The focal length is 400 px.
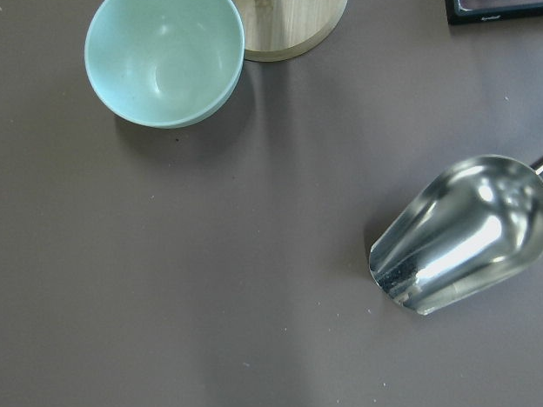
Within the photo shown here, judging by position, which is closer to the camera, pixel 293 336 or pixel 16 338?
pixel 293 336

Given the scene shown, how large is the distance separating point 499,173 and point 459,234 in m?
0.06

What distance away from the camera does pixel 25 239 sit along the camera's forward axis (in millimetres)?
386

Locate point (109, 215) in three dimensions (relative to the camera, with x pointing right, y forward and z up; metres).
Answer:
(-0.153, 0.380, -0.011)

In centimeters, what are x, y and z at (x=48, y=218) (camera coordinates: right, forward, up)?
(-21.3, 38.6, -1.5)

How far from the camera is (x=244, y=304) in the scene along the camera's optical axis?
362mm

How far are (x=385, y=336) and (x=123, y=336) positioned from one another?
23.6cm

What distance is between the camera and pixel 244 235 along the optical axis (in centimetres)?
36.6

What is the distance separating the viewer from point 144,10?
0.35 metres

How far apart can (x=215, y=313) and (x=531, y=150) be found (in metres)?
0.31

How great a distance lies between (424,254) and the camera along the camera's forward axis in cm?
33.0

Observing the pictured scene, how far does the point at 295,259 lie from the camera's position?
0.36m

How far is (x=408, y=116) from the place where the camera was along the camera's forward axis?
36.0 centimetres

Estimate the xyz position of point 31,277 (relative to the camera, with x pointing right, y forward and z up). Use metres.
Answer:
(-0.227, 0.383, -0.071)

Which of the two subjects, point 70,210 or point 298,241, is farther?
point 70,210

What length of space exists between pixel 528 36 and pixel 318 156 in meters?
0.21

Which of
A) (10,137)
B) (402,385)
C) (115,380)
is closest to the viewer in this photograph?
(402,385)

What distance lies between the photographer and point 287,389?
35.2 centimetres

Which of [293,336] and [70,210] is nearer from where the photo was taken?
[293,336]

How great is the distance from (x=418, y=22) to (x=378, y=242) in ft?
0.68

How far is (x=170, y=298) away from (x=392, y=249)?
20.2 centimetres

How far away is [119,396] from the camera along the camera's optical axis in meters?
0.37

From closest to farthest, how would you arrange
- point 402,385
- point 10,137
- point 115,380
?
point 402,385 < point 115,380 < point 10,137
